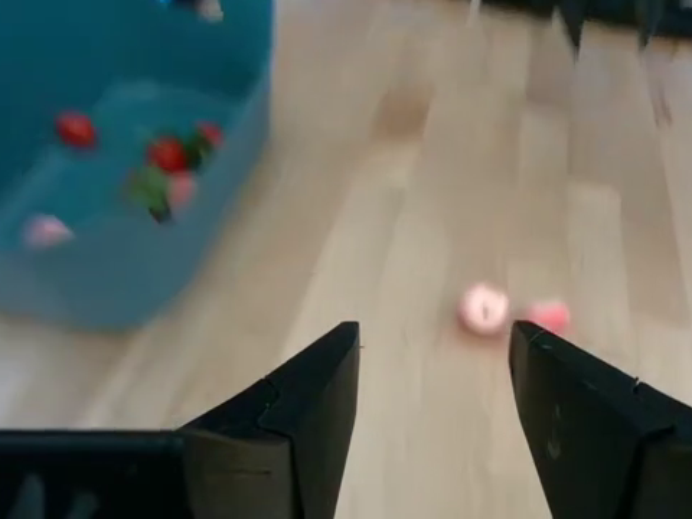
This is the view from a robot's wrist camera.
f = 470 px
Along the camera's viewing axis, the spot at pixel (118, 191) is 0.385 m out.
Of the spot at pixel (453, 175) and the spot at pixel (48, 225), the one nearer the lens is the spot at pixel (48, 225).
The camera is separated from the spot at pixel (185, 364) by 0.305 m.
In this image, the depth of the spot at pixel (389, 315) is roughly 0.326 m.
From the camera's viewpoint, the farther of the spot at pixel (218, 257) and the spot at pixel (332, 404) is the spot at pixel (218, 257).
